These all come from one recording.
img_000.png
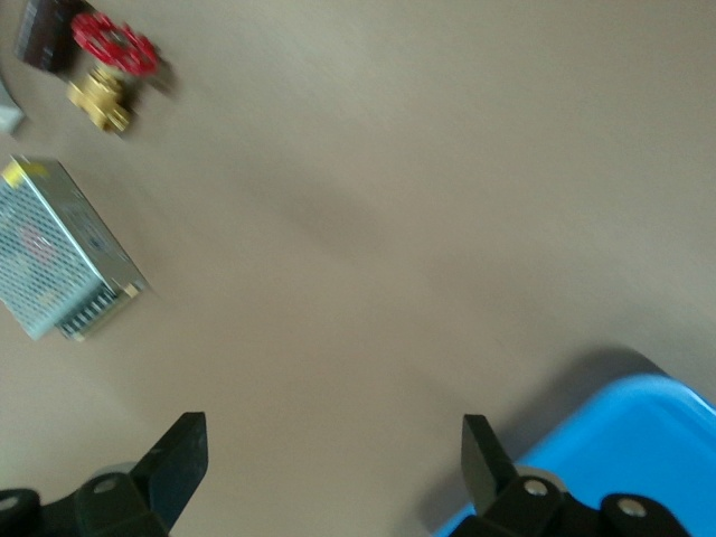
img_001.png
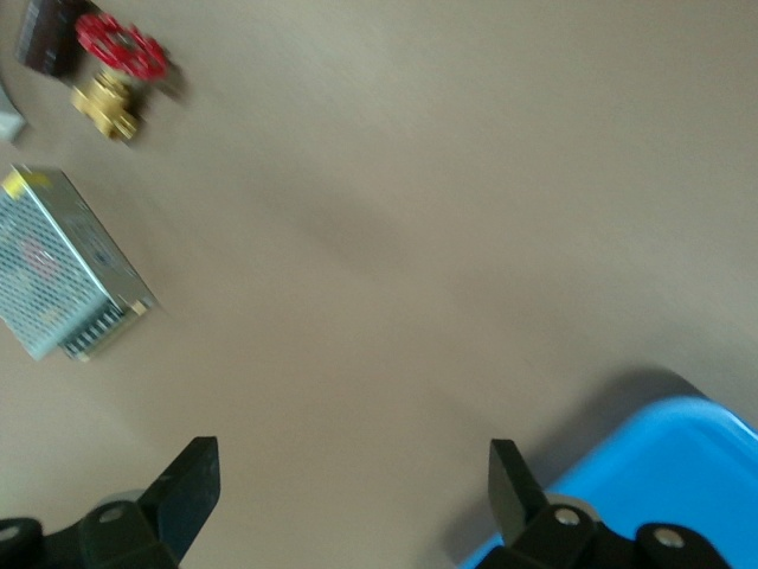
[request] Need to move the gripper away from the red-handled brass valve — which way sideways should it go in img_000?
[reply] right
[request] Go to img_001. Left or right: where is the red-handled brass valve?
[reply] left
